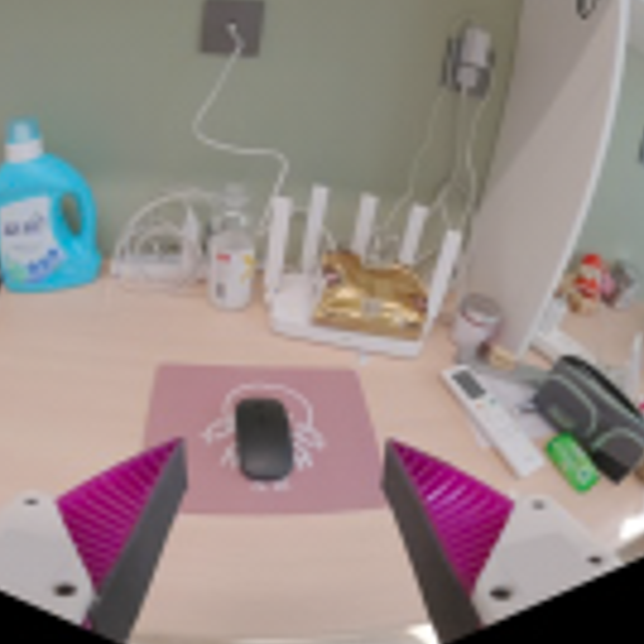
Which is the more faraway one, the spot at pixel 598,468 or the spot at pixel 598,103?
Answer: the spot at pixel 598,468
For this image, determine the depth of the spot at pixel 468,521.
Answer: 10.4 cm
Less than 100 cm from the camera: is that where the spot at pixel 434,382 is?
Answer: yes
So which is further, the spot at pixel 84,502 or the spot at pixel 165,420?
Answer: the spot at pixel 165,420
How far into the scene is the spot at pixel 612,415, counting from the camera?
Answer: 43.7 cm
